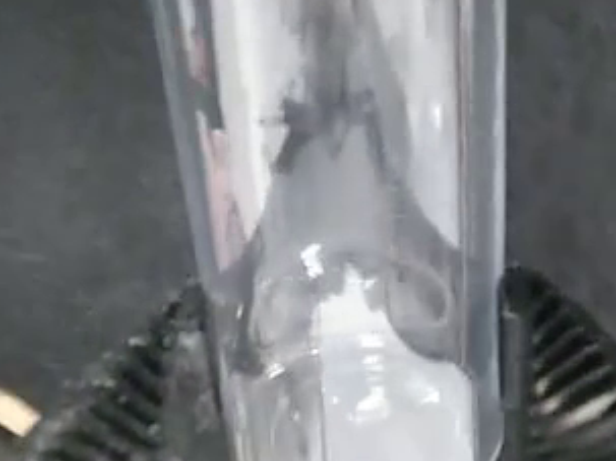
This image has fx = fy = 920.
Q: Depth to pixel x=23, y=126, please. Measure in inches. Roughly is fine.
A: 6 inches
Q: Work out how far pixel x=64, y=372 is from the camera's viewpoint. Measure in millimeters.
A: 164 millimeters
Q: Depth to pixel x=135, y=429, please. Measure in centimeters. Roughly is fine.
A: 11 centimeters
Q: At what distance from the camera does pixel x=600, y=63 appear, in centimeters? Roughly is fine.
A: 14 centimeters
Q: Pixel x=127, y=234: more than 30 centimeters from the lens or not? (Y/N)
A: N
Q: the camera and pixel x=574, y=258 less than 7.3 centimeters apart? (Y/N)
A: N
